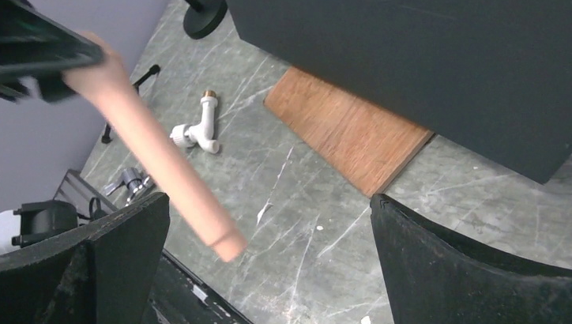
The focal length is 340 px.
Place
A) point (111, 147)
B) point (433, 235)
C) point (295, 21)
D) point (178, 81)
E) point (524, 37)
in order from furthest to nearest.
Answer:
point (111, 147), point (178, 81), point (295, 21), point (524, 37), point (433, 235)

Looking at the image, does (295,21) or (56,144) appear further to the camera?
(56,144)

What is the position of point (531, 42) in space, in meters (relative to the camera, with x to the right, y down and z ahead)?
(0.149, -0.073, 0.207)

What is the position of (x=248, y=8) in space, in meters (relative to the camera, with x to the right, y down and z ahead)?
(-0.050, -0.205, 0.452)

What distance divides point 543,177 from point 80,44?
14.87 inches

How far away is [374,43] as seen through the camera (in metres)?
0.312

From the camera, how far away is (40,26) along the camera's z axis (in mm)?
259

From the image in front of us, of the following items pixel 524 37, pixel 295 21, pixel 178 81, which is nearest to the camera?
pixel 524 37

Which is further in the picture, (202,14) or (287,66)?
(202,14)

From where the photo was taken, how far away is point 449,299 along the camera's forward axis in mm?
79

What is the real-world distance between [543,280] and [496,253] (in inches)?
1.41

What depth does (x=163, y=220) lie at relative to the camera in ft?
0.463

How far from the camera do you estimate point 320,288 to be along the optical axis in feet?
1.219

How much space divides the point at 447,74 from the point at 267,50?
0.931 feet

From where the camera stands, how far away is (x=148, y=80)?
711 mm

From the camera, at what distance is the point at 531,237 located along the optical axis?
0.945 feet

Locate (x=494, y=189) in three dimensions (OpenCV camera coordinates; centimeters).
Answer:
(19.0, 2.5, 31.4)

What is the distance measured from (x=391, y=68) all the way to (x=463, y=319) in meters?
0.278

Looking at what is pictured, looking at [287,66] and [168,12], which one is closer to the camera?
[287,66]

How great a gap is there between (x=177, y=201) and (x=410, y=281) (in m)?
0.224

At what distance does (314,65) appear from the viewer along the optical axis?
16.48 inches

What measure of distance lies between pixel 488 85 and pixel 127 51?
767 mm

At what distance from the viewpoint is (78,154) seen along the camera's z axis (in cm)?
77.3
